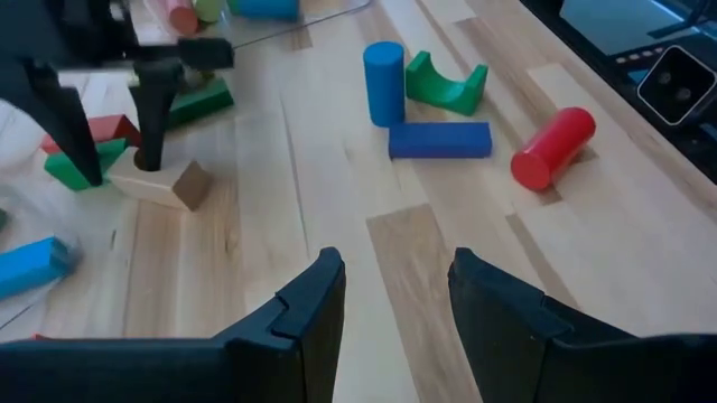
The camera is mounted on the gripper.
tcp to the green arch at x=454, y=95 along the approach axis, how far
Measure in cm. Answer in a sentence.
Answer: Along the tool axis, the green arch at x=454, y=95 sits beyond the tool tip by 21.4 cm.
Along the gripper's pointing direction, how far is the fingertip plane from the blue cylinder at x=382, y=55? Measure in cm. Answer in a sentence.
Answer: The axial distance from the jaws to the blue cylinder at x=382, y=55 is 18.1 cm.
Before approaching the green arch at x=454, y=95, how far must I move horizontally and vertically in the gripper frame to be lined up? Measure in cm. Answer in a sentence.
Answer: To center the green arch at x=454, y=95 on the tool axis, the gripper moves 6.5 cm right and 3.8 cm up.
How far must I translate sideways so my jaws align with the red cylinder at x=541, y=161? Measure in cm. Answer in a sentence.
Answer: The TCP must translate sideways to align with the red cylinder at x=541, y=161, by 10.5 cm right.
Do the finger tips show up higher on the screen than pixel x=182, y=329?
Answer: Yes.
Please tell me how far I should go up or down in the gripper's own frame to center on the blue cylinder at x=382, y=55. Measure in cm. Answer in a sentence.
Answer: In the gripper frame, the vertical correction needed to align with the blue cylinder at x=382, y=55 is 6.8 cm up.
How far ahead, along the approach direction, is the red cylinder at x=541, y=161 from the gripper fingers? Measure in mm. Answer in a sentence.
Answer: Projected onto the approach axis, the distance from the fingertips to the red cylinder at x=541, y=161 comes to 131 mm.
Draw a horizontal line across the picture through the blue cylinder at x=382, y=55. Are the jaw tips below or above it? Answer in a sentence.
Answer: The jaw tips appear below the blue cylinder at x=382, y=55 in the picture.
